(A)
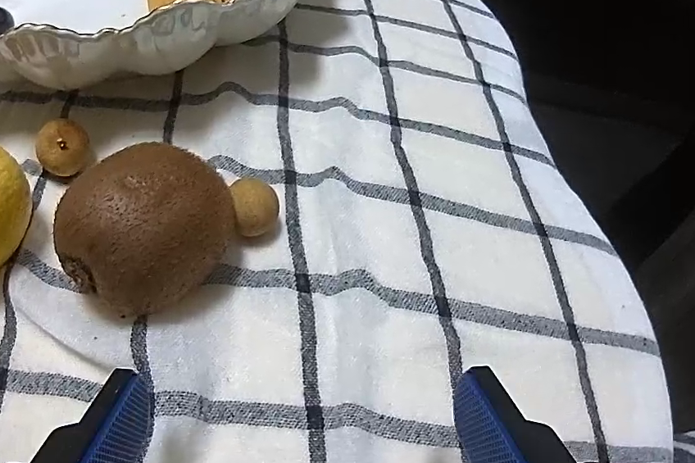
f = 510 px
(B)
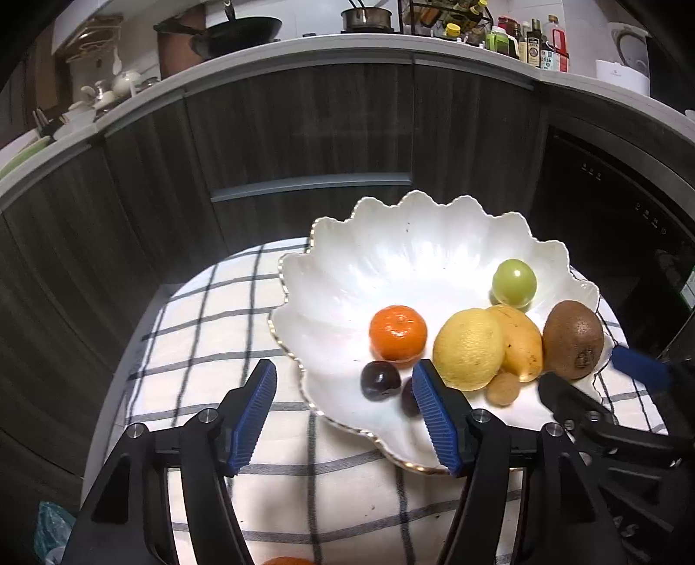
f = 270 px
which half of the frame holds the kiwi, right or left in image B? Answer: Right.
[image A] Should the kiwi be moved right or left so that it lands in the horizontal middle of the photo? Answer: Right.
